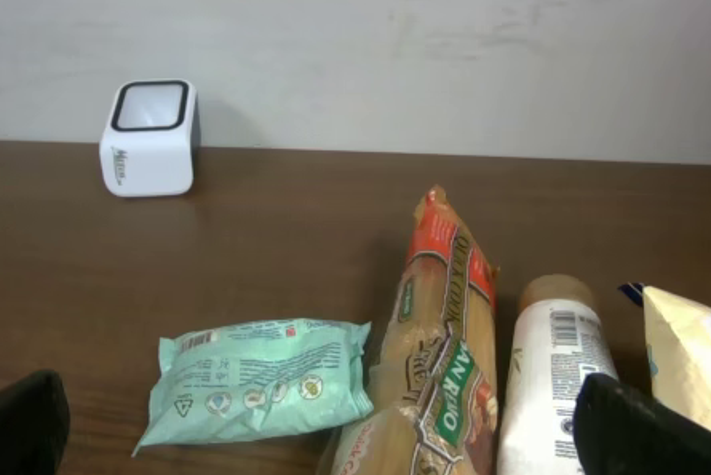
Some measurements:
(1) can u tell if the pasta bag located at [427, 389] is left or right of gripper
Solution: right
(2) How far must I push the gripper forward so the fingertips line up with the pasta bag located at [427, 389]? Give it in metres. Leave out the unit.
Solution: 0.112
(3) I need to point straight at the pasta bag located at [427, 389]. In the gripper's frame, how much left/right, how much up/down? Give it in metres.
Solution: 0.050 to the right / 0.104 down
